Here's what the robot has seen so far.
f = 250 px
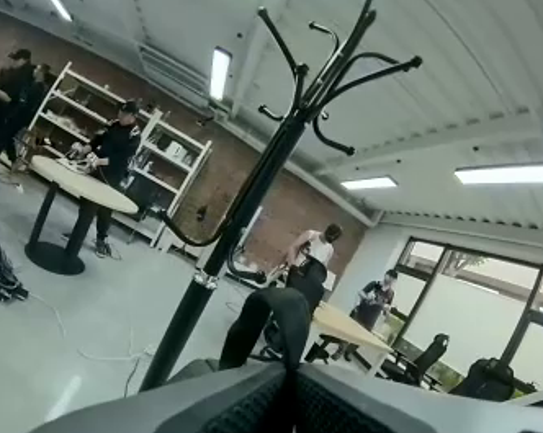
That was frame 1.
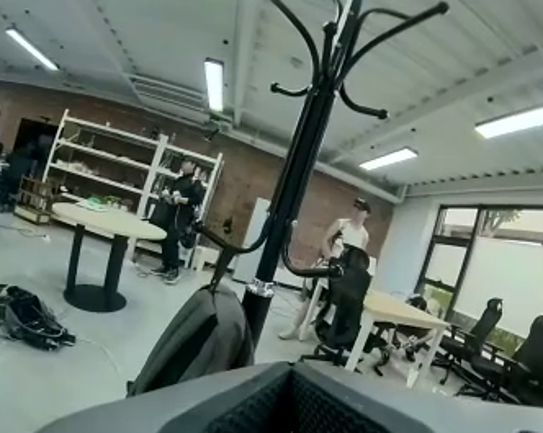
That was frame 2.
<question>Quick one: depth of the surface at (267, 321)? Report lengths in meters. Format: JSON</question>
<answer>{"answer_m": 2.68}</answer>
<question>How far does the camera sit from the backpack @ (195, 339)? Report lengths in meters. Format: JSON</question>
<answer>{"answer_m": 0.28}</answer>
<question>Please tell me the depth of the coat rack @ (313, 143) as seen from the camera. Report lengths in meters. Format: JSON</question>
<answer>{"answer_m": 0.41}</answer>
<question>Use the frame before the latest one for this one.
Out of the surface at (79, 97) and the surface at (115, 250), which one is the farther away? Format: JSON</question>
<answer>{"answer": "surface at (79, 97)"}</answer>
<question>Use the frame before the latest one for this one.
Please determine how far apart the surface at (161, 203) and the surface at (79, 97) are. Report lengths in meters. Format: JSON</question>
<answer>{"answer_m": 2.48}</answer>
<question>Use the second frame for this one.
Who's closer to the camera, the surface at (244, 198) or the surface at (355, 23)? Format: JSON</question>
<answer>{"answer": "surface at (355, 23)"}</answer>
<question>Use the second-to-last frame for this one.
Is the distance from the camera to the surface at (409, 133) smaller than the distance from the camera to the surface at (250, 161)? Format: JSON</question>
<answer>{"answer": true}</answer>
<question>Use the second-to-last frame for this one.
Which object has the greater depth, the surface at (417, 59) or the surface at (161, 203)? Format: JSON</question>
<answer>{"answer": "surface at (161, 203)"}</answer>
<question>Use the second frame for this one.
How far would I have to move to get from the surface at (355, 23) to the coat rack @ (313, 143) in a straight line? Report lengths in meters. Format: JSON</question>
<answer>{"answer_m": 0.28}</answer>
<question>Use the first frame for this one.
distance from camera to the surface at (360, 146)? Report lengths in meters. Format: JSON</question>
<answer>{"answer_m": 3.37}</answer>
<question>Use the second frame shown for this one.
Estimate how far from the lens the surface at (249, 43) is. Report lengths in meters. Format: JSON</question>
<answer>{"answer_m": 2.26}</answer>
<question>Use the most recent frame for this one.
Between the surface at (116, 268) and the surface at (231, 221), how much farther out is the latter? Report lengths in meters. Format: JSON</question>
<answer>{"answer_m": 2.36}</answer>
